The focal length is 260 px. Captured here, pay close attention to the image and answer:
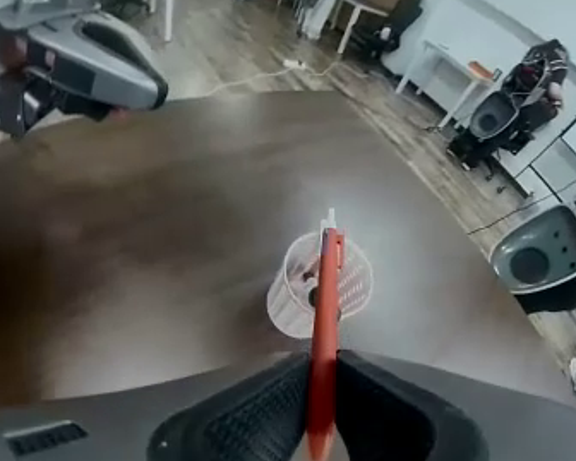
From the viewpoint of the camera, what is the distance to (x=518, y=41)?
1.710 metres

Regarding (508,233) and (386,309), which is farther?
(508,233)

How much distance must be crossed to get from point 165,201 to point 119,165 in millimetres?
104

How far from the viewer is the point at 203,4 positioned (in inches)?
118.85

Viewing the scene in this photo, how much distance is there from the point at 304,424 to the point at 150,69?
0.776ft

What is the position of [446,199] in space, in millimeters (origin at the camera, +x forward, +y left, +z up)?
(1843, -1273, 248)

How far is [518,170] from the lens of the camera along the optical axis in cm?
213.0

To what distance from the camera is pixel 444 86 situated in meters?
2.652

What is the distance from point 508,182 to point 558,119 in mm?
883

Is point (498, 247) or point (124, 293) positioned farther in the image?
point (498, 247)

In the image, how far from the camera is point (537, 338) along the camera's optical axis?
0.361 m

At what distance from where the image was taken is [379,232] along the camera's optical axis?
1.339 feet

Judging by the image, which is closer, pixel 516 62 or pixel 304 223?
pixel 304 223

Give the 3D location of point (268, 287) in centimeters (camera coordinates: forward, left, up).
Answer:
(31.6, 2.5, -6.9)

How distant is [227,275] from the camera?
1.021 ft

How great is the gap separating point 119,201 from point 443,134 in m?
3.117

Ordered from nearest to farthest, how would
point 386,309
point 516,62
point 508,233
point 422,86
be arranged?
point 386,309 → point 508,233 → point 516,62 → point 422,86

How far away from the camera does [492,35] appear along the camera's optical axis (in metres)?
1.900

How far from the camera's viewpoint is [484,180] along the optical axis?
2.213 metres

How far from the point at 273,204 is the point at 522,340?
520mm

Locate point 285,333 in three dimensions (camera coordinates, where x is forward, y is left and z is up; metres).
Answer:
(0.289, 0.005, -0.118)

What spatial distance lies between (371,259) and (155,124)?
42.9 centimetres

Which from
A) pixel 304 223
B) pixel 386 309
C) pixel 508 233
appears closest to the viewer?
pixel 386 309
